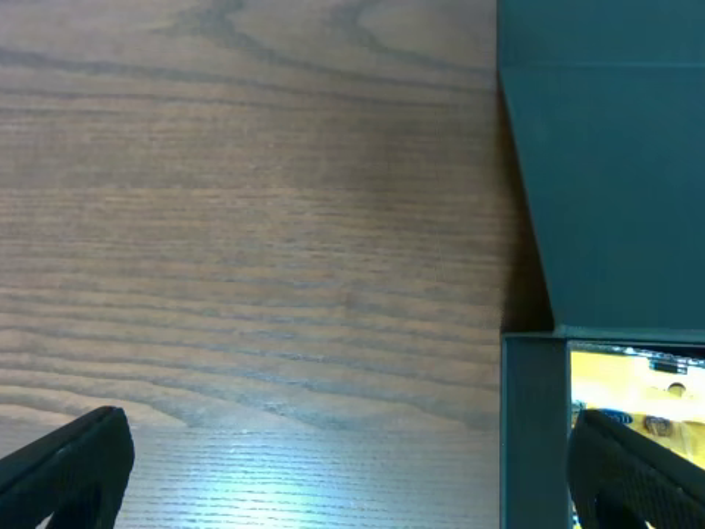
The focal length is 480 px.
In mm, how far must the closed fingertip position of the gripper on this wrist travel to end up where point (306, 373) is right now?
184

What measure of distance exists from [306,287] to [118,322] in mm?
114

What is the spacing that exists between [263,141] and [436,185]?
109 millimetres

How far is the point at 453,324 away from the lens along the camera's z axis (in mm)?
277

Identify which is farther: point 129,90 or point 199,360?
point 129,90

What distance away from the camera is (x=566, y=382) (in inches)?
7.88

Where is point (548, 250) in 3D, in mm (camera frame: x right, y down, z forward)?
(89, -6, 217)

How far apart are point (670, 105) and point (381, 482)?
269mm

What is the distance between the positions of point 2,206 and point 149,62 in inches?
5.07

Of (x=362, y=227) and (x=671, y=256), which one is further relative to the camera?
(x=362, y=227)

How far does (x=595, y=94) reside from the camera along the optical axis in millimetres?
275

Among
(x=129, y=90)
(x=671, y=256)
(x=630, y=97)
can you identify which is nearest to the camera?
(x=671, y=256)

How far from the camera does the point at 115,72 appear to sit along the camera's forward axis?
301 mm

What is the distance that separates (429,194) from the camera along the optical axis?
287 millimetres

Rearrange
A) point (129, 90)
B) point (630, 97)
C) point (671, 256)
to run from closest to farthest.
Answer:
point (671, 256) < point (630, 97) < point (129, 90)

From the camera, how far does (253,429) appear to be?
27.2 centimetres

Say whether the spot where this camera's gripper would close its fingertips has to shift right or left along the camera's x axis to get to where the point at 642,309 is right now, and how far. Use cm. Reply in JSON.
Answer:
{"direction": "right", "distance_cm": 12.5}

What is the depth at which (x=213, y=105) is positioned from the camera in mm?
297

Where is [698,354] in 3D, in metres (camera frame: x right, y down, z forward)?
(0.148, 0.039, 0.205)

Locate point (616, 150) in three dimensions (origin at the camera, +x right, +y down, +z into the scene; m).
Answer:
(0.139, -0.060, 0.252)

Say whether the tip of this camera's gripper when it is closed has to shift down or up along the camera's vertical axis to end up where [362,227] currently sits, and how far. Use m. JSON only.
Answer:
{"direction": "up", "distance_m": 0.056}

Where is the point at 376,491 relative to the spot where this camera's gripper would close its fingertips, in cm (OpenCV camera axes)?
(1.6, 9.3, 17.1)

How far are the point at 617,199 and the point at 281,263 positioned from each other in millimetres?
182

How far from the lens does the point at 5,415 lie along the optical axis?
0.28 m

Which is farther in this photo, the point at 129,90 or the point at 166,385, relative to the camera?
the point at 129,90

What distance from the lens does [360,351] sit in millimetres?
276

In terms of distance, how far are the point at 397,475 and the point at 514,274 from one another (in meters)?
0.13
